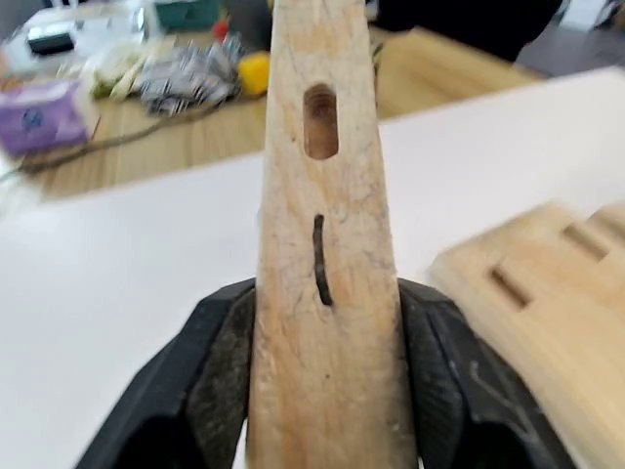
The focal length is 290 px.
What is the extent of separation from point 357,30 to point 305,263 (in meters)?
0.097

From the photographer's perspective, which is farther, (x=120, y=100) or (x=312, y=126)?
(x=120, y=100)

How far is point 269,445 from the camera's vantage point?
71 mm

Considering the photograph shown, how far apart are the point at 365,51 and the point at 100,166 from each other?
504 mm

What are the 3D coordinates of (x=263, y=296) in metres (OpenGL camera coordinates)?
(-0.017, -0.011, -0.083)

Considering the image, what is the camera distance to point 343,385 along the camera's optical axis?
0.240ft

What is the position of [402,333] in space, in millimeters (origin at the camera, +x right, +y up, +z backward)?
(21, -20, -77)

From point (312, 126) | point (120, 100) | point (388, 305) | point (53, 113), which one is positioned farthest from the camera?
point (120, 100)

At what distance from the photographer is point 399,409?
2.81 inches

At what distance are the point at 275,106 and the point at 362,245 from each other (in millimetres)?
60

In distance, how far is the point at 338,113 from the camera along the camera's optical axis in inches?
4.10

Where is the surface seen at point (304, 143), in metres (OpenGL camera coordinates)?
(-0.006, 0.039, -0.101)

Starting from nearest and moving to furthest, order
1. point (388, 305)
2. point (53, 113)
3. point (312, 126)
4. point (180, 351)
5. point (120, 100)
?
point (180, 351) < point (388, 305) < point (312, 126) < point (53, 113) < point (120, 100)

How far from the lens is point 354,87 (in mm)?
108

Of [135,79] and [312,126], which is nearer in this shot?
[312,126]

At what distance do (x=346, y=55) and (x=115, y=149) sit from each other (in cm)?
53.1

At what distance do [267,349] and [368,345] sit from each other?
0.087 ft

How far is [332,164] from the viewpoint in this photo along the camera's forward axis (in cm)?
9.7

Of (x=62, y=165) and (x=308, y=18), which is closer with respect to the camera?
(x=308, y=18)

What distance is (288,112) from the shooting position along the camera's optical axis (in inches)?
4.09

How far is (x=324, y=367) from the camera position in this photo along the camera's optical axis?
2.94 inches

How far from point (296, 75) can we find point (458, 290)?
0.197 m

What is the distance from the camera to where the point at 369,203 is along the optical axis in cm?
9.2
